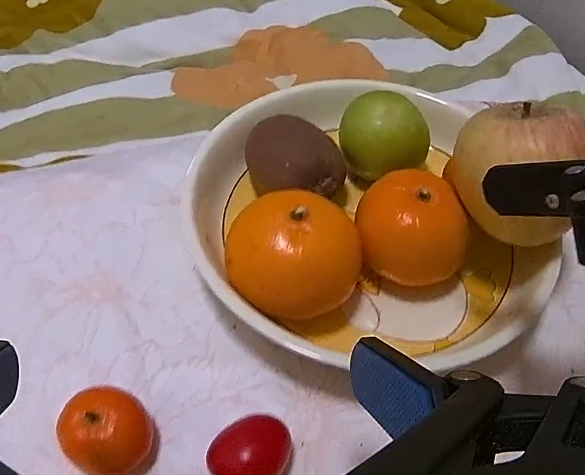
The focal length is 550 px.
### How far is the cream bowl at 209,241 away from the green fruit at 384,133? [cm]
About 11.0 cm.

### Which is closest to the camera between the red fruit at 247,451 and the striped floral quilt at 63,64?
The nearer one is the red fruit.

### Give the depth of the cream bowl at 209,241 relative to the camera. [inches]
Its depth is about 10.2 in.

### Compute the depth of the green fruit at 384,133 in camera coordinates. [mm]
Depth: 287 mm.

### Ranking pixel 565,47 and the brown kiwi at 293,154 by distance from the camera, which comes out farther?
Probably pixel 565,47.

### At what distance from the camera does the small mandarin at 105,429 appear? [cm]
19.2 cm.

